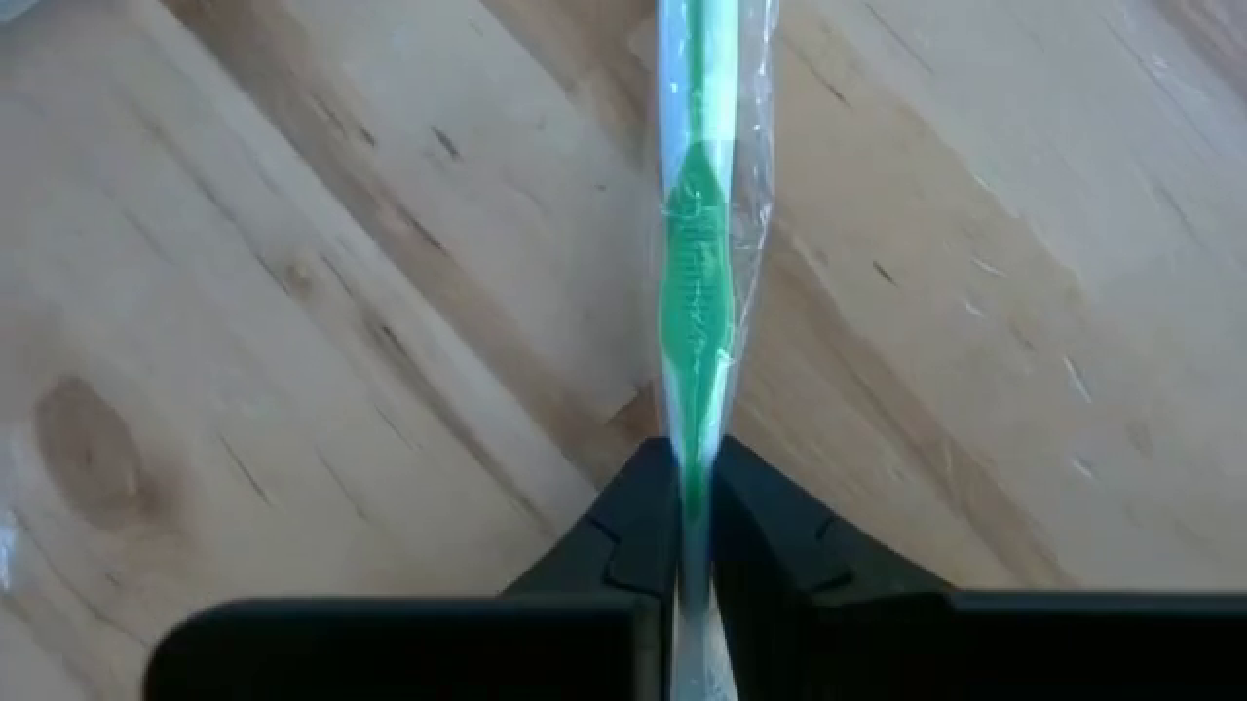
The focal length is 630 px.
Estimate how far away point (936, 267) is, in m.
0.11
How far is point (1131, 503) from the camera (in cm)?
10.7
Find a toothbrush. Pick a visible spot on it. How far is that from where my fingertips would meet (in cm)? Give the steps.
Where the fingertips would meet: at (697, 457), depth ~ 10.9 cm
Toothbrush: at (690, 36), depth ~ 10.5 cm
Ahead = object depth - fingertip depth = 10.5 - 10.9 = -0.4 cm
Right of the fingertips ~ -0.1 cm
Down from the fingertips ~ -7.1 cm
Straight-line distance = sqrt(ahead**2 + right**2 + down**2) = sqrt((-0.4)**2 + (-0.1)**2 + (-7.1)**2) = 7.1 cm
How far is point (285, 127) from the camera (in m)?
0.12
